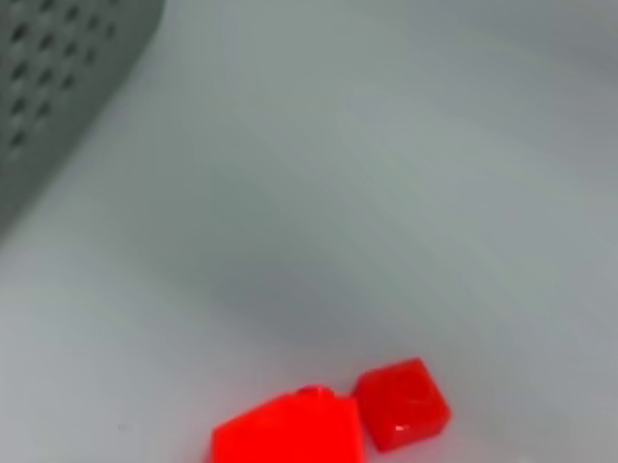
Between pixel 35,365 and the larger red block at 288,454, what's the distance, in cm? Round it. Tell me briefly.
It comes to 6 cm.

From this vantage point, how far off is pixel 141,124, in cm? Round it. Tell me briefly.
30 cm, roughly.

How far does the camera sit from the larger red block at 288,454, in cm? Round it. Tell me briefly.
I'd say 24 cm.

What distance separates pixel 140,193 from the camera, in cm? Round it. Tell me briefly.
The camera is 29 cm from pixel 140,193.

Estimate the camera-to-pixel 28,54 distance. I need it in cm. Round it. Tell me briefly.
Roughly 23 cm from the viewpoint.

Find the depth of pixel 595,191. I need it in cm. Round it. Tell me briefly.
32 cm or so.

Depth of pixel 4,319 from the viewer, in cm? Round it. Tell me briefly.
26 cm or so.

